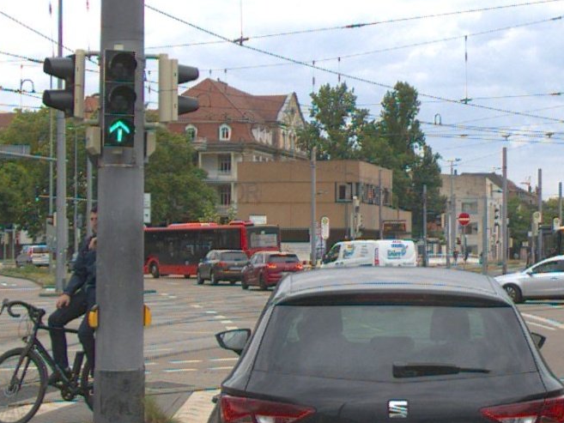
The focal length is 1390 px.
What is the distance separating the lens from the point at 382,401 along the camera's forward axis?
18.4ft

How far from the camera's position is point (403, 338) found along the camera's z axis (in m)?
5.71

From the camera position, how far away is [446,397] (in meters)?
5.67

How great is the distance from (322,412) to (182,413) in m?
7.97

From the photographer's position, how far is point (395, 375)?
5648mm

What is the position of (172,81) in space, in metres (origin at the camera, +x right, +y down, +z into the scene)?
(-0.96, -1.10, 12.48)

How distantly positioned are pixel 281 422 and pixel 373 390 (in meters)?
0.42

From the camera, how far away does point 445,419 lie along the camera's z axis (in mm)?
5591

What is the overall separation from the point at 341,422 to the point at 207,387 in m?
10.2

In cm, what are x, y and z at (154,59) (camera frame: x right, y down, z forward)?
(-112, -129, 1259)

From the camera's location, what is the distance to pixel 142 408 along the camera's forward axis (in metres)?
12.4

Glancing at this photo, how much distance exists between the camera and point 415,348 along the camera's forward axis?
565cm

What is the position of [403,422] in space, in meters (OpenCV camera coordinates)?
(0.49, 0.82, 5.64)

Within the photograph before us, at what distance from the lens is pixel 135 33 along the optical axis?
492 inches

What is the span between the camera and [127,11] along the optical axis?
12.4m
